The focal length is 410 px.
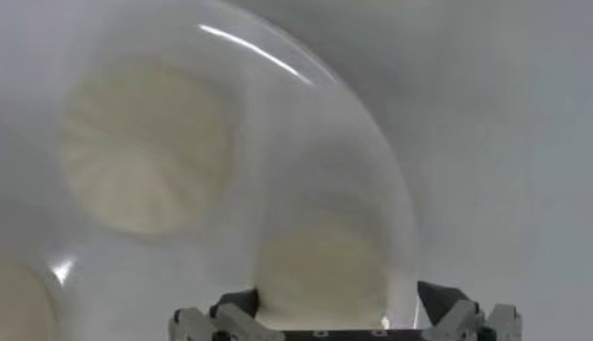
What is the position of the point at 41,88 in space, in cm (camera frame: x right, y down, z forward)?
(-11.9, -3.8, 19.8)

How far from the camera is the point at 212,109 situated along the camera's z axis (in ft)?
0.714

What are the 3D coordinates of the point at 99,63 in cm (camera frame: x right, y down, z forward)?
(-9.3, -5.1, 20.1)

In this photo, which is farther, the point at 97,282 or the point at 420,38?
the point at 420,38

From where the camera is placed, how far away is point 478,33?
27.5cm

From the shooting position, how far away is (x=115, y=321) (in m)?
0.211

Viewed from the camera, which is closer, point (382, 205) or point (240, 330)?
point (240, 330)

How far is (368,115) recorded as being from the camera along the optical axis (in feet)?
0.744

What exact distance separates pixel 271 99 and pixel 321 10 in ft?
0.222

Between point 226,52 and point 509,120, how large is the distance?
202 millimetres

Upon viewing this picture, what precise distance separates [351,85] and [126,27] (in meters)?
0.125

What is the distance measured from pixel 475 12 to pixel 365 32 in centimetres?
8.5

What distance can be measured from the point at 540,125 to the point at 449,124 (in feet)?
0.266

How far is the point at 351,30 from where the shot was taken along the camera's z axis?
0.251 m

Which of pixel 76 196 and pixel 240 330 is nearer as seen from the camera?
pixel 240 330

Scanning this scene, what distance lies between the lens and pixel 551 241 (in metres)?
0.294

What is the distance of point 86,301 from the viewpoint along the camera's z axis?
0.208 m

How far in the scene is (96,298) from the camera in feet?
0.685

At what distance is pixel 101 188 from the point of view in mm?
203

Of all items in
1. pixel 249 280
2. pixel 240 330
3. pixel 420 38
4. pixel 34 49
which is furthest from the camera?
pixel 420 38

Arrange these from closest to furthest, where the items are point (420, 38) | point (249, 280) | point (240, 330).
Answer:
1. point (240, 330)
2. point (249, 280)
3. point (420, 38)

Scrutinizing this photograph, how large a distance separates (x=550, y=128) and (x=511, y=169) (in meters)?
0.048

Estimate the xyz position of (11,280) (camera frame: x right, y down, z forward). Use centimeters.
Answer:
(-13.7, 5.3, 19.8)
